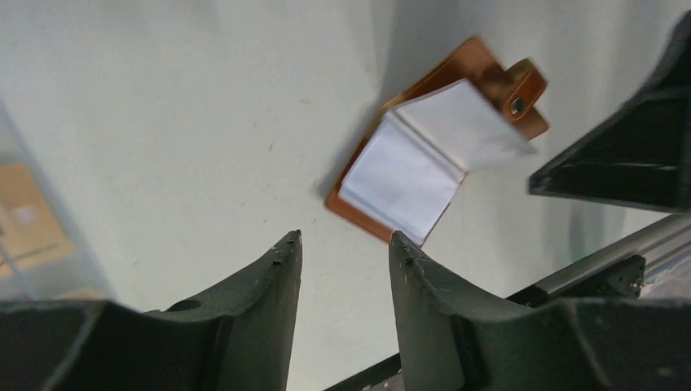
Query: Is the spot at column 242, row 318 in front of the spot at column 244, row 130, as seen from the camera? True or false?
Result: true
Query: distance from the spot at column 242, row 318 to the spot at column 194, row 43? [centimetres] Leave out the unit.
Result: 18.0
Query: Distance from the spot at column 598, row 267 to the spot at column 657, row 91? [centimetres] Leave out the unit.
Result: 31.5
